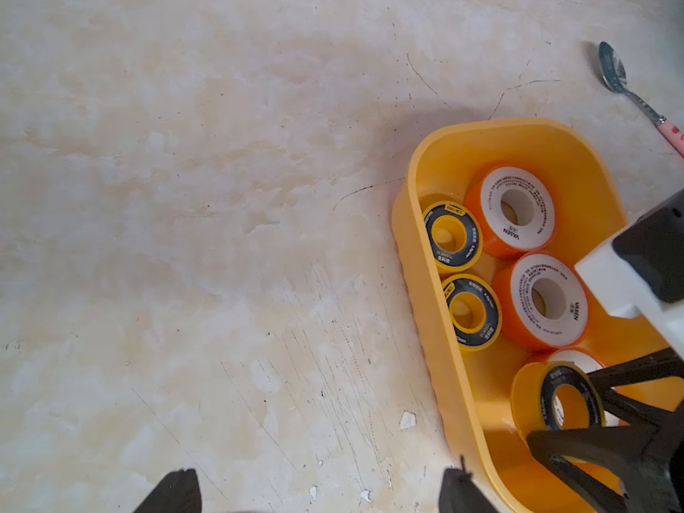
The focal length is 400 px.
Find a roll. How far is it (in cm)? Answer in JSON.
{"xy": [510, 199], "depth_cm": 33.0}
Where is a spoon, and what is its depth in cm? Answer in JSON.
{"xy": [613, 70], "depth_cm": 40.0}
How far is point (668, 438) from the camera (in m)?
0.160
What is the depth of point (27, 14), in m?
0.316
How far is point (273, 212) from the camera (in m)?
0.308
